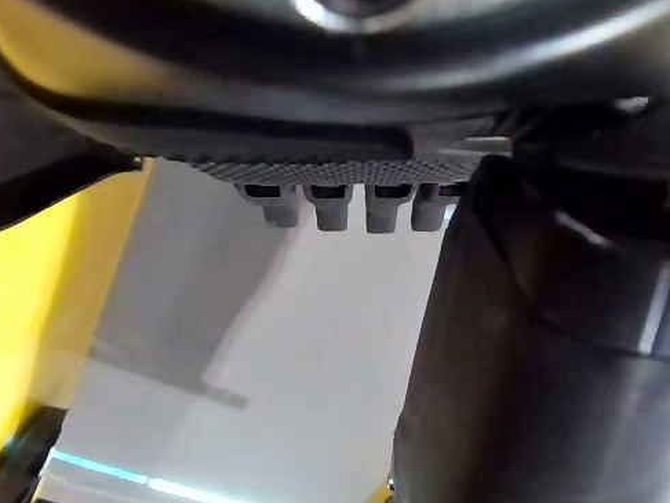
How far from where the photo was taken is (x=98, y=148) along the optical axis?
0.713 ft

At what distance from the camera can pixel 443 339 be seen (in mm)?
64

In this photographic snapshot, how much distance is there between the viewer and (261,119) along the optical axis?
5.7 cm

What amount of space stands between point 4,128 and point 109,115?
0.139 meters

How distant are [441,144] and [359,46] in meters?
0.022

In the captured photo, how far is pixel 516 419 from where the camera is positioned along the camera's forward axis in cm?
5.0

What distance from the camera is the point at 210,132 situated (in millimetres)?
61

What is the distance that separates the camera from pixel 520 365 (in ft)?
0.162

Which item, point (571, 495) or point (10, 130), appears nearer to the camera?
point (571, 495)

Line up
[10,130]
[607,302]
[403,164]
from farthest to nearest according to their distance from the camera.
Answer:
[10,130] → [403,164] → [607,302]

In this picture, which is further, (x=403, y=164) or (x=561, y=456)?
(x=403, y=164)

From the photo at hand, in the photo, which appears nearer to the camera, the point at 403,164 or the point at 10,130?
the point at 403,164

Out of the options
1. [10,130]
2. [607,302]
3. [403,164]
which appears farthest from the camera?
[10,130]

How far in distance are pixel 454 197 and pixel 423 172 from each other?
0.114 feet

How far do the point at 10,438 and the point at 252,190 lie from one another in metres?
0.647

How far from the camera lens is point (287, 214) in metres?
0.130

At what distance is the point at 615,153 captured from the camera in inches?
2.02

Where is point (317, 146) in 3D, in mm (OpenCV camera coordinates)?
(-3, -16, 63)

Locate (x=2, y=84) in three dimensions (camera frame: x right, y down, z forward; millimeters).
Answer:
(-110, -55, 143)

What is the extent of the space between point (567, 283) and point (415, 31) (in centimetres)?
3.3

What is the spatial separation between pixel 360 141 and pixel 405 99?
1.2 centimetres

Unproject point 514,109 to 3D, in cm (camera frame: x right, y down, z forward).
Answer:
(2.3, -1.8, 5.3)

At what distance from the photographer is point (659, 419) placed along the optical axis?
45 millimetres
